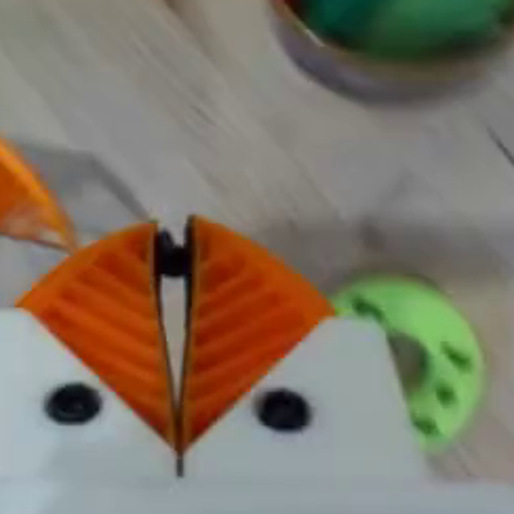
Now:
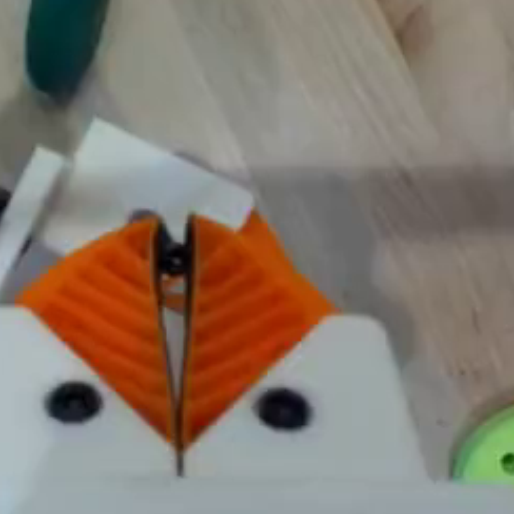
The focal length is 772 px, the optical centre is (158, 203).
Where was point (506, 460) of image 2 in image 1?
hidden
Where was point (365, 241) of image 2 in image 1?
[177, 175]
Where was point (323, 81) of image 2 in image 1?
[110, 47]
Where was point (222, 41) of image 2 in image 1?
[19, 34]
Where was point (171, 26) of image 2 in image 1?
out of view
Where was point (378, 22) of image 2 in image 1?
out of view
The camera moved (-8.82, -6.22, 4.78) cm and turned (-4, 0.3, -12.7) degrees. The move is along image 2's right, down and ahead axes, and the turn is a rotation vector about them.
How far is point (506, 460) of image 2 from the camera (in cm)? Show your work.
In image 1: hidden, so can't triangulate
Depth by eye: about 36.8 cm
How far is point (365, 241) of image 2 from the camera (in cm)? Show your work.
In image 1: (177, 175)
Lens distortion: small
With the camera's turn undone = (177, 175) rotated by (4, -0.3, 12.7) degrees = (185, 126)
Disparity in x = 185 - 365 = -180 px
Pixels from centre = 185 - 158 = 27 px
Depth = (focal length * move right - pixels from centre * move ahead) / disparity = (772 * (-8.82) - 27 * 4.78) / (-180) = (-6809.04 - 129.06) / (-180) = -6938.1 / (-180) = 38.5 cm
